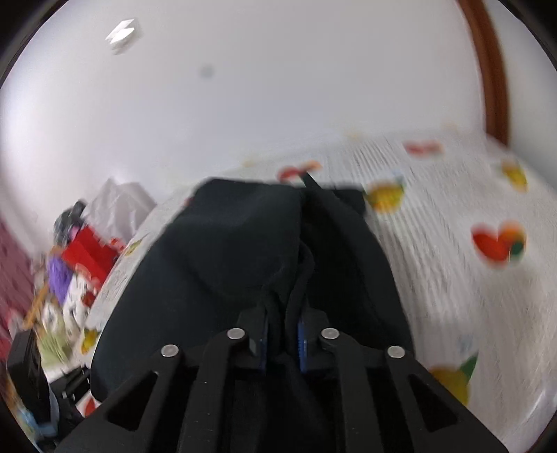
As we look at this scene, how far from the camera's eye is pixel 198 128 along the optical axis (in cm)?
42.1

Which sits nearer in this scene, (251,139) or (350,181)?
(350,181)

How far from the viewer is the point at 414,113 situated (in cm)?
34.1

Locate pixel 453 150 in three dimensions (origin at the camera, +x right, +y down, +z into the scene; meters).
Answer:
(0.323, -0.165, 0.291)

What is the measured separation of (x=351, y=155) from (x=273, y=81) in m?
0.213

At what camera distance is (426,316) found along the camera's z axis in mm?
142

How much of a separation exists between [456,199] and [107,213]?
80.7 cm

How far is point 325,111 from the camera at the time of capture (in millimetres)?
378

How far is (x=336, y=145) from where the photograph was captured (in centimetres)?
42.3

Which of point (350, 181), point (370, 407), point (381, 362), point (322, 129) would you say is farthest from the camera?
point (322, 129)

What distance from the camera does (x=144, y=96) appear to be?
353 millimetres

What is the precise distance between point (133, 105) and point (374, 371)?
0.635 meters

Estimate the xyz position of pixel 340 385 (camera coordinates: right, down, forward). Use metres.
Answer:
(0.018, 0.046, 0.053)

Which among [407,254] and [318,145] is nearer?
[407,254]

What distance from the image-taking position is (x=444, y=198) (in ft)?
0.731

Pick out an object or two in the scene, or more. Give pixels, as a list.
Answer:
- dark garment (244, 265)

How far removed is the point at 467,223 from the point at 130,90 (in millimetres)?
705

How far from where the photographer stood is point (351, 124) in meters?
0.390
